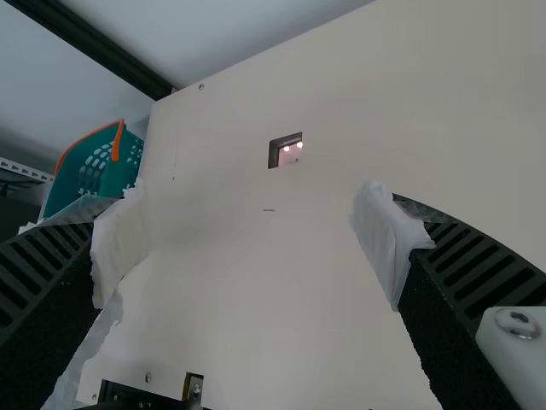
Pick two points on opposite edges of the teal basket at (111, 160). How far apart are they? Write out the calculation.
Real size: about 26.4 cm
Opposite edges: (49, 192), (142, 145)
Size in the image = sqrt((142 - 49)^2 + (192 - 145)^2) = 104 px
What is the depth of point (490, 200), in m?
0.355
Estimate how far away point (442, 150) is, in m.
0.397
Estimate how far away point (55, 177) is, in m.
0.833
